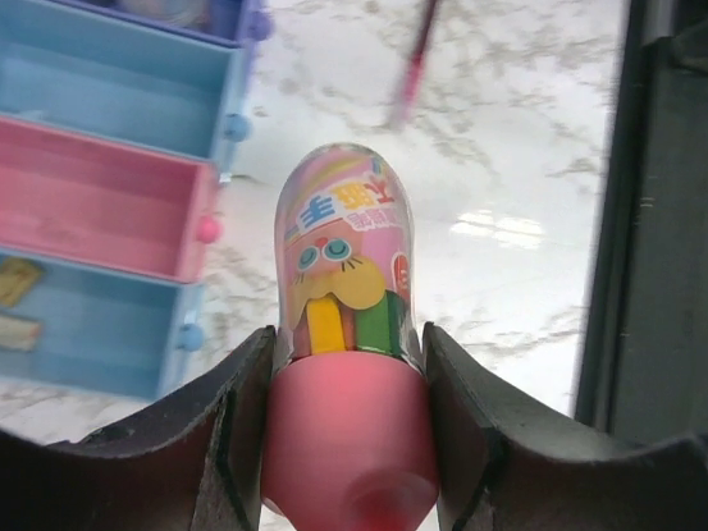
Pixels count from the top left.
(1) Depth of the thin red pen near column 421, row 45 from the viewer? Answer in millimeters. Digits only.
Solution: 411
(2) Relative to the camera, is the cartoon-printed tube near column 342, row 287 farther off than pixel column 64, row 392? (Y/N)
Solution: N.
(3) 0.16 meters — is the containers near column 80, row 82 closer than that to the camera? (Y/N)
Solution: N.
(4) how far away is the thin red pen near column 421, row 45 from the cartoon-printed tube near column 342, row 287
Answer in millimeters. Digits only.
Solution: 340
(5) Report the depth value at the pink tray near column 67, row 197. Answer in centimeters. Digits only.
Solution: 35.8
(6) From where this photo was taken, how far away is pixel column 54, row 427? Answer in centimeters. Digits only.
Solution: 35.1
